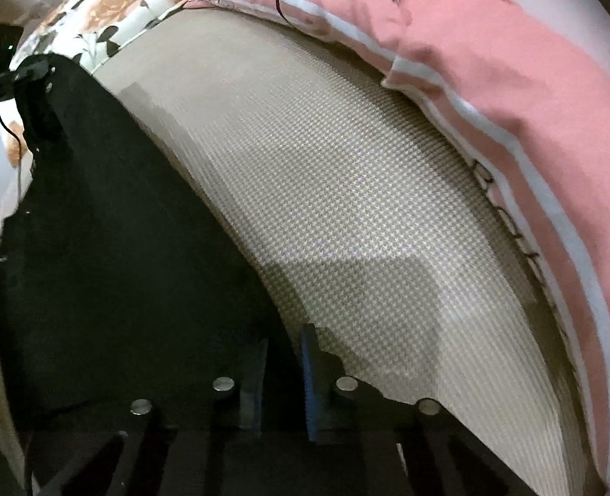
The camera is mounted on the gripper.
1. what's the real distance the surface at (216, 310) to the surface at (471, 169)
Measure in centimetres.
15.8 centimetres.
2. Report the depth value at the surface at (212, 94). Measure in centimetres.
18.3 centimetres.
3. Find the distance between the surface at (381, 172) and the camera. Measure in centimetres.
13.7 centimetres.
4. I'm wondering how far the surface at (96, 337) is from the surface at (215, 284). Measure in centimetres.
10.1 centimetres.
